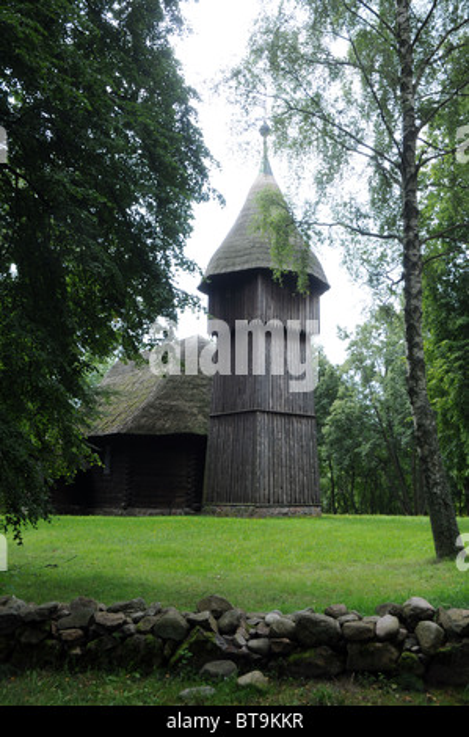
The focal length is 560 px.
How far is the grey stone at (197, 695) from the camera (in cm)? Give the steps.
Endpoints: (178, 697), (215, 692)
True size ≈ 30.4 cm
Size in the image = √((215 − 178)² + (697 − 692)²) = 37 px
Depth = focal length × true size / size in the image = 560 × 30.4 / 37 = 460.1 cm
